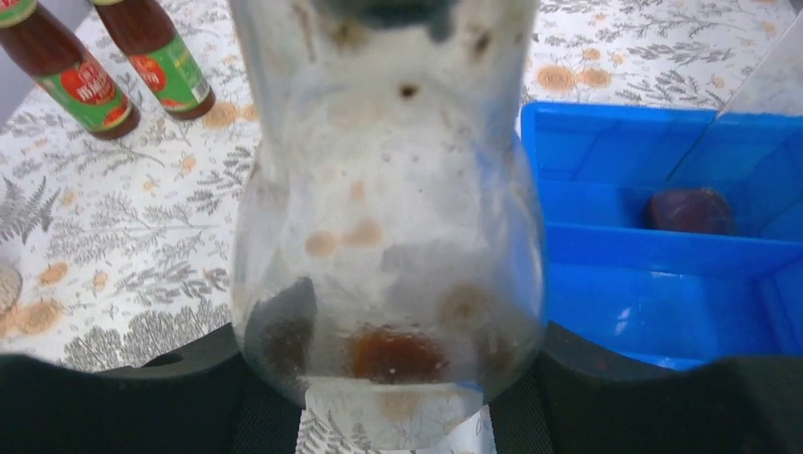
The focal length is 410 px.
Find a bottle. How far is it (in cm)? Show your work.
Pixel: (43, 46)
Opposite edges: (44, 88), (83, 46)
Span in the image = √((83 − 44)² + (88 − 46)²) = 57 px
Actual span ≈ 5.1 cm
Depth = focal length × actual span ÷ span in the image = 410 × 5.1 ÷ 57 = 36.7 cm
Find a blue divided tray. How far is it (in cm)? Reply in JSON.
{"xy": [684, 300], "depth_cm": 29.8}
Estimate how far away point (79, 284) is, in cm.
34.0
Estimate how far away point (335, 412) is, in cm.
9.4
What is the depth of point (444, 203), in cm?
7.1
